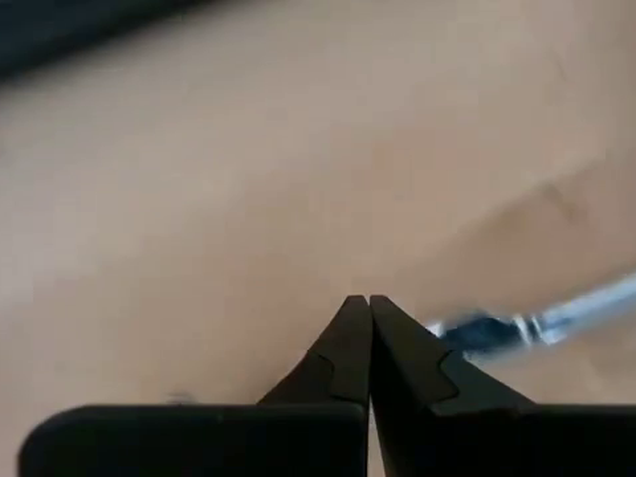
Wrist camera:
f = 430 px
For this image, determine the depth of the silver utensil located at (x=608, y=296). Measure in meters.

around 0.160m

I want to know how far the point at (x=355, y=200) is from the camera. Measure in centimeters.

around 15.3cm

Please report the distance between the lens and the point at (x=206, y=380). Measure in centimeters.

around 14.1cm

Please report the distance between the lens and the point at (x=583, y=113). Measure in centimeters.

around 16.7cm

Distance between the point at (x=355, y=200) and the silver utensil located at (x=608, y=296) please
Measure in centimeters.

around 10.5cm

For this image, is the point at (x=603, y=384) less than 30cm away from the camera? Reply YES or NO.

YES

